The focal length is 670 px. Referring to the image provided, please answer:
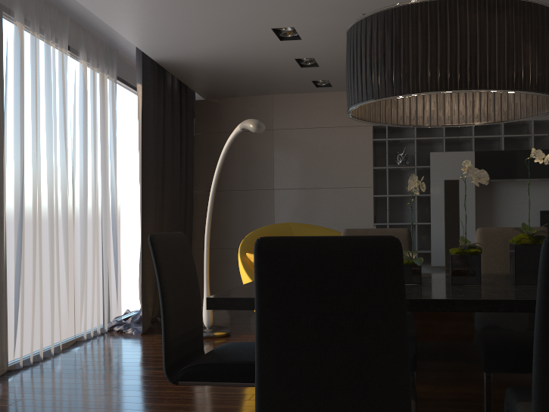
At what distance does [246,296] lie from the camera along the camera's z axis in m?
2.17

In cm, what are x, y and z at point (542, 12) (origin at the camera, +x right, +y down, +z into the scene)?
(89, -64, 217)

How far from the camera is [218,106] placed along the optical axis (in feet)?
26.5

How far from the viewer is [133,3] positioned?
464cm

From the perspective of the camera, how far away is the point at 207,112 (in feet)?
26.7

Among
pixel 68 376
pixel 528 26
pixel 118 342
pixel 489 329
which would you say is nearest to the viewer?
pixel 528 26

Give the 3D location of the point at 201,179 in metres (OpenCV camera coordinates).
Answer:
(-0.88, -0.32, 8.15)

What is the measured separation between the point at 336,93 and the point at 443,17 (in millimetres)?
5578

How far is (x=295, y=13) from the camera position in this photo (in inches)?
190

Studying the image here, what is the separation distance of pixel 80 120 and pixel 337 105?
304 cm

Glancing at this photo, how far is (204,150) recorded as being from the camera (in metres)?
8.14

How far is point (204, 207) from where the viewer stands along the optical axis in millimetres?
8121

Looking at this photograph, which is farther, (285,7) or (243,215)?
(243,215)

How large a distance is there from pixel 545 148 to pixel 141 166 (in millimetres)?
4509

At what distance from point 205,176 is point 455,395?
599 cm

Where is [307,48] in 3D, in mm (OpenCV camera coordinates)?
(286, -1355, 5790)

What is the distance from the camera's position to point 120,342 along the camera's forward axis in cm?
572

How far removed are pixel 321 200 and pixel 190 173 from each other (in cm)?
155

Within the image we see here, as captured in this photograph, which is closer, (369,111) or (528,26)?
(528,26)

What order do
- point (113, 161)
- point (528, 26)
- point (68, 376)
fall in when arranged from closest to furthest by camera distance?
point (528, 26) < point (68, 376) < point (113, 161)

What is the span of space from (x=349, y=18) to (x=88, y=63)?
8.05 feet

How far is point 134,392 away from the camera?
399cm
